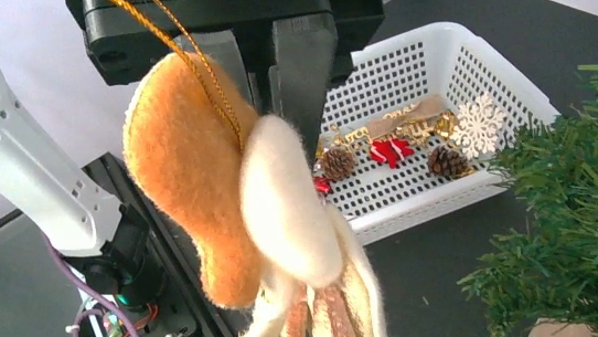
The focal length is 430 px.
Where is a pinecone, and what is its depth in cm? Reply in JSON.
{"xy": [445, 162], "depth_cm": 53.2}
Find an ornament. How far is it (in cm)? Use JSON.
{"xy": [477, 129], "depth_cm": 54.6}
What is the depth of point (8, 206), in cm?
72.1
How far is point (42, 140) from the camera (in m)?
0.362
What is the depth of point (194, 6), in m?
0.121
